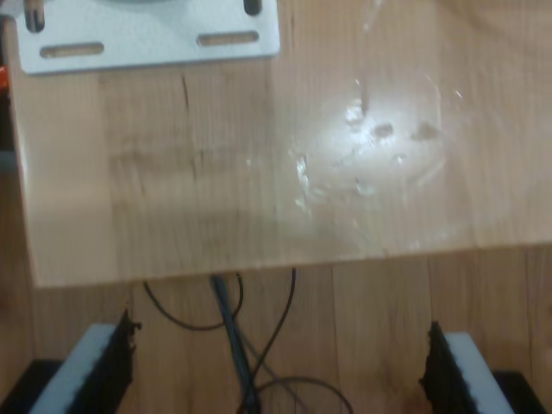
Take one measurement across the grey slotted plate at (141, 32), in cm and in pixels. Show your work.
Real size ≈ 13.4 cm
Edges: (18, 37), (279, 37)
Apparent size = 279 - 18 = 261 px
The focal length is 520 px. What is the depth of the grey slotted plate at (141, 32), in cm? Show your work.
Distance = focal length * real size / apparent size = 520 * 13.4 / 261 = 26.7 cm
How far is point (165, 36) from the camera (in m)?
0.278
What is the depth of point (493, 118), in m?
0.290
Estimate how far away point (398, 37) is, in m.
0.285
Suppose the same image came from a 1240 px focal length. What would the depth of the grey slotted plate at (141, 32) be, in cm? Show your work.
Distance = focal length * real size / apparent size = 1240 * 13.4 / 261 = 63.7 cm
